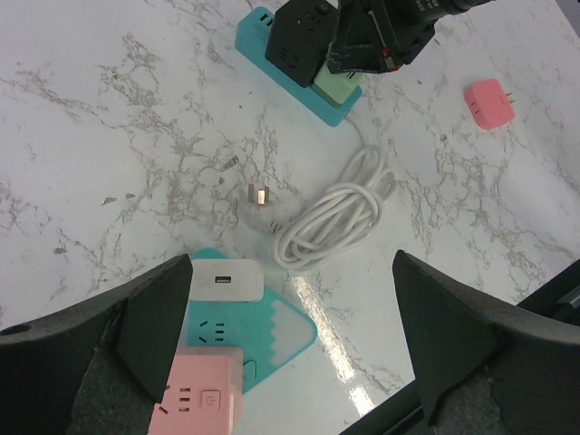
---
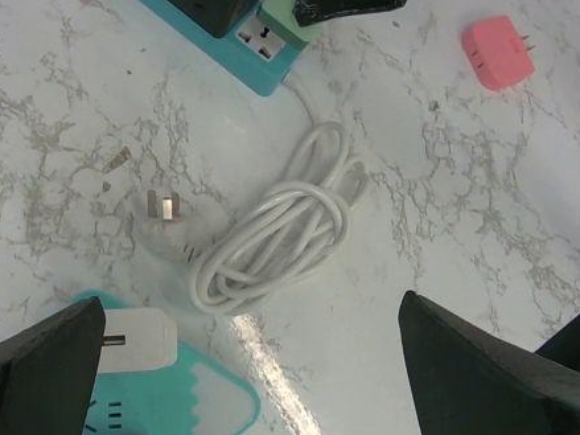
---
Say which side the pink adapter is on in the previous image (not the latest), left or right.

left

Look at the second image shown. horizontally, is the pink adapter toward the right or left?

right

